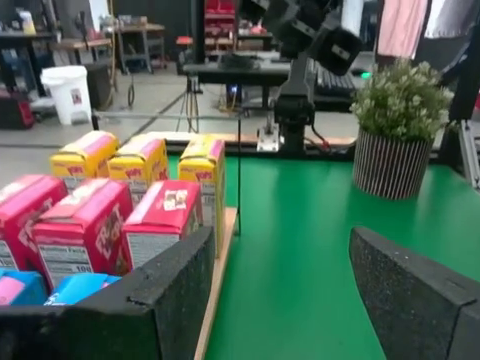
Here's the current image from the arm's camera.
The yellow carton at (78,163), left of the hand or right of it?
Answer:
left
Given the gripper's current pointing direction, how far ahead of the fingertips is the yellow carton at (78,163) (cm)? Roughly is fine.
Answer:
22 cm
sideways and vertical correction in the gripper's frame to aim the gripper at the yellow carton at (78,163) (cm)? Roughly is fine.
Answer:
left: 19 cm; down: 4 cm
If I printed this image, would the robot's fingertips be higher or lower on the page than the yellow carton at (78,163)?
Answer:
lower
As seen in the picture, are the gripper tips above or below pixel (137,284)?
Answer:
above
